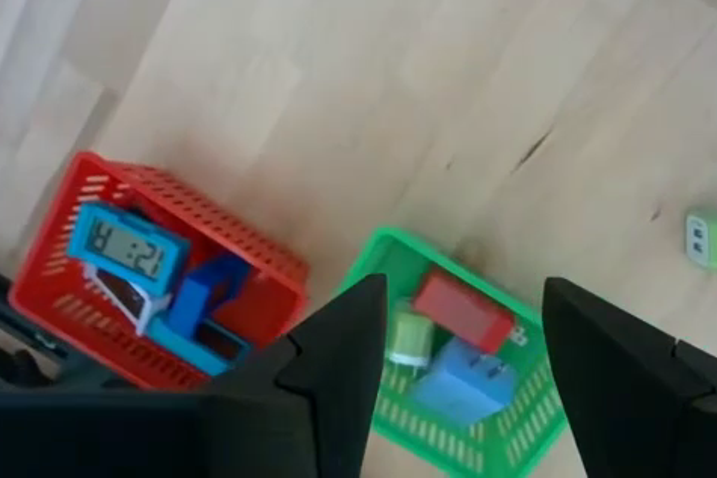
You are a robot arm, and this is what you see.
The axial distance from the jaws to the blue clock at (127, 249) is 0.16 metres.
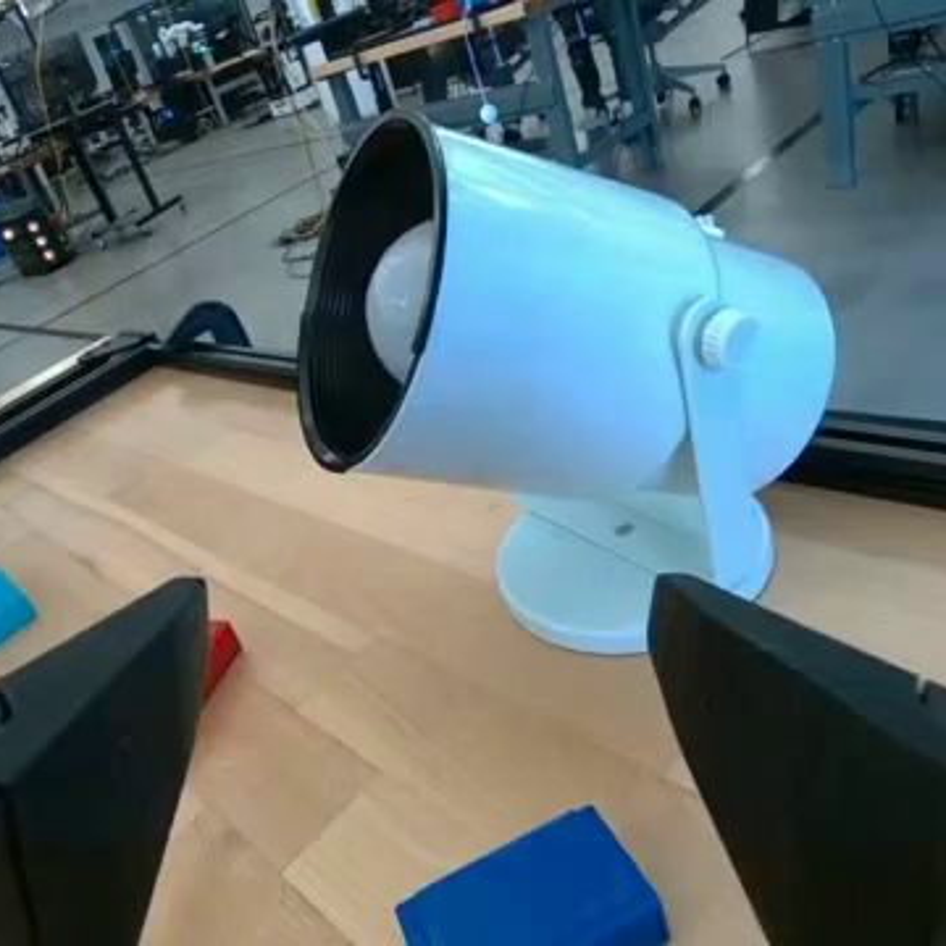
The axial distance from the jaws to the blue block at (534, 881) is 0.08 metres.
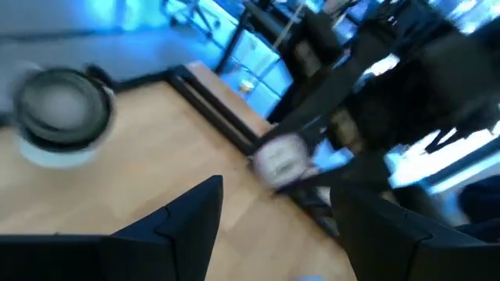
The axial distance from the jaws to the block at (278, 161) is 0.05 metres.
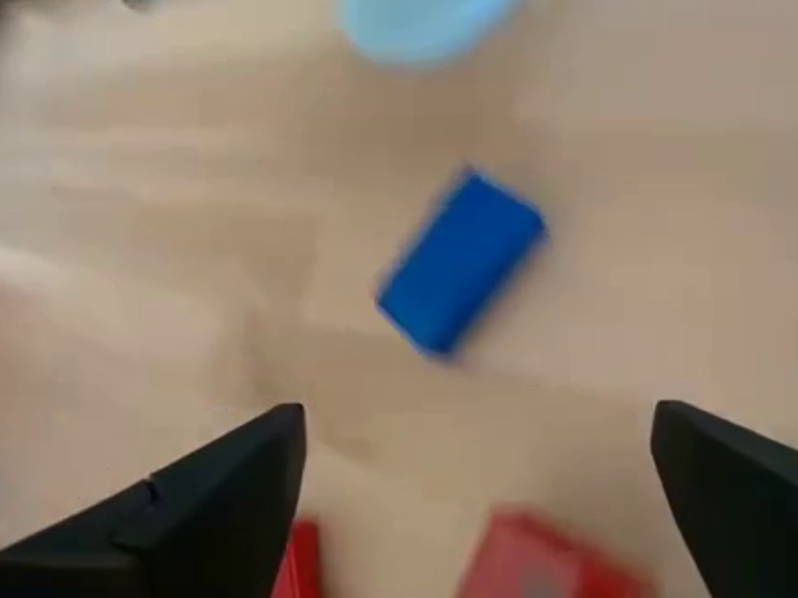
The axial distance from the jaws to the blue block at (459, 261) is 0.11 metres.
